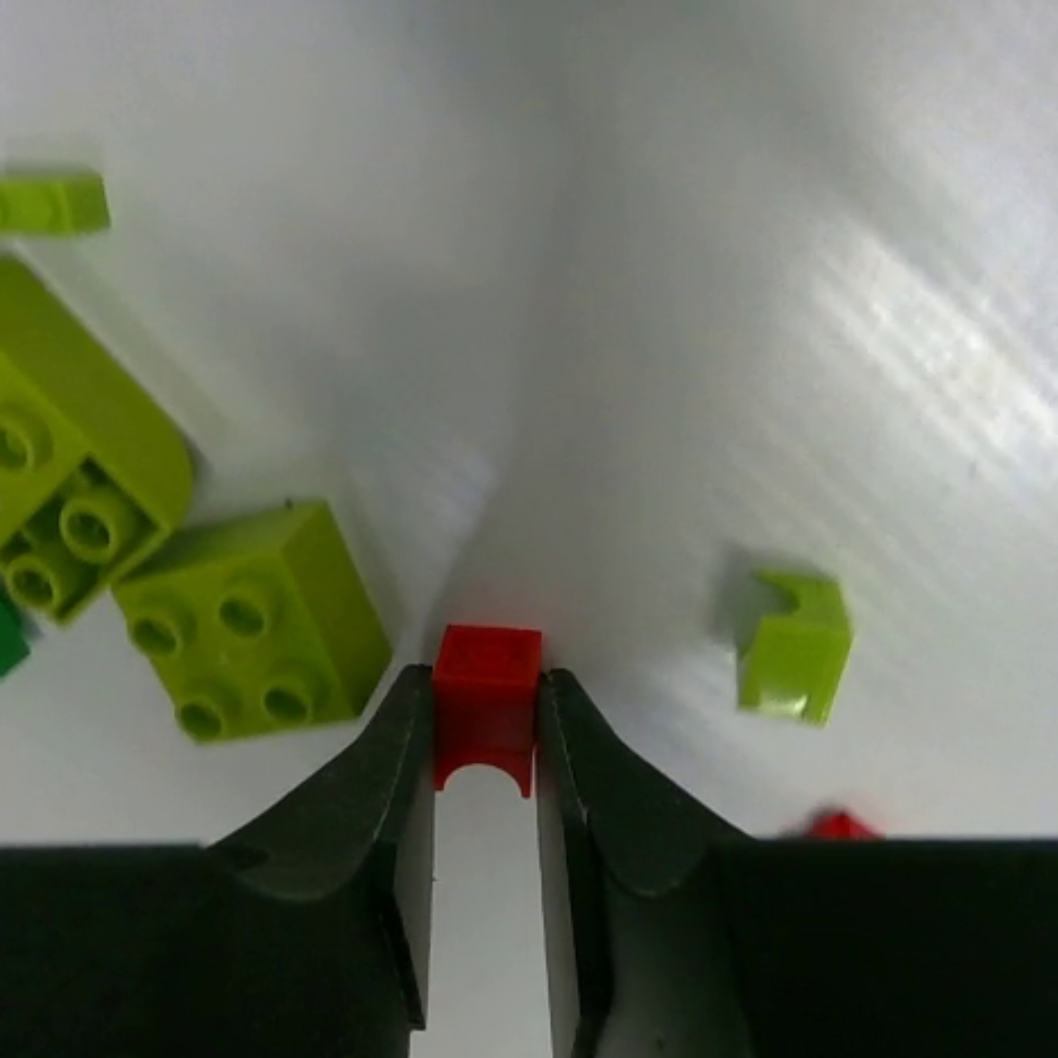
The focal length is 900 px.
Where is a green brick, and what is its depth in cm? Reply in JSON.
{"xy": [800, 644], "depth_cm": 12.4}
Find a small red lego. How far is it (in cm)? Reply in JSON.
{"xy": [483, 673], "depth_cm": 13.6}
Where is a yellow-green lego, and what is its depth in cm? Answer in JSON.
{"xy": [41, 458], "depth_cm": 12.7}
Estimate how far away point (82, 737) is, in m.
0.18
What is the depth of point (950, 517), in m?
0.13
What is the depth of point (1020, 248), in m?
0.11
